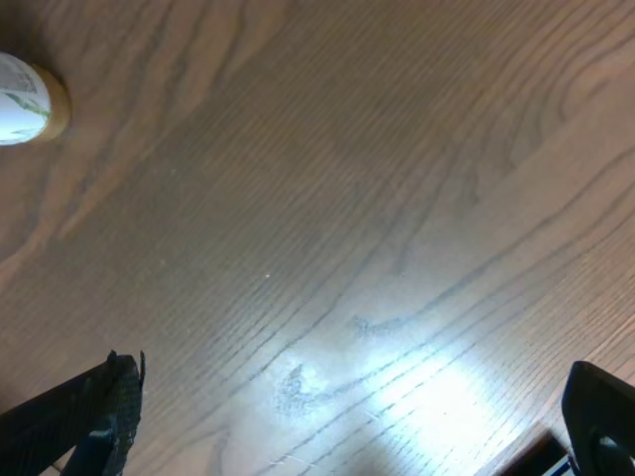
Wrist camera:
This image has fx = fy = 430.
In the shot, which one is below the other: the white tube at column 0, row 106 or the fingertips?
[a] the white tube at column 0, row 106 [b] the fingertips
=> b
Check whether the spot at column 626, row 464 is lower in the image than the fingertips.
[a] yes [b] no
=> a
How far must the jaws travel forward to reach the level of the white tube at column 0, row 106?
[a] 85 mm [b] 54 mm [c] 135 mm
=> c
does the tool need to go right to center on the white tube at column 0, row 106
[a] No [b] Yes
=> a
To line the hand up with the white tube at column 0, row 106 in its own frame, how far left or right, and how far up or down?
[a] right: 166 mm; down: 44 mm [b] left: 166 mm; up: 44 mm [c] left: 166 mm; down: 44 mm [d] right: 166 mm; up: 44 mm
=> b
